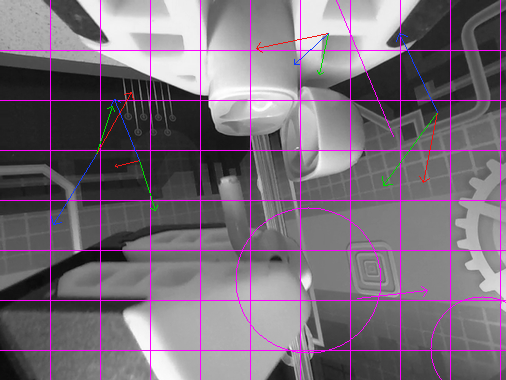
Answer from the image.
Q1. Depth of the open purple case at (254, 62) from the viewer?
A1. 5.9 centimeters.

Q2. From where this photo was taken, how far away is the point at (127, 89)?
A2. 74.4 centimeters.

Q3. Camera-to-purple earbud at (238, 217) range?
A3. 8.4 centimeters.

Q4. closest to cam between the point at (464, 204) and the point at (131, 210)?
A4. The point at (464, 204).

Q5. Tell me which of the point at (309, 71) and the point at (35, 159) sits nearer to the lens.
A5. The point at (309, 71).

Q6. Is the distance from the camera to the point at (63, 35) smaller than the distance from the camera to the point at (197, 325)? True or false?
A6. False.

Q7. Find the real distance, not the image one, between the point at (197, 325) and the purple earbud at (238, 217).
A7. 3.0 centimeters.

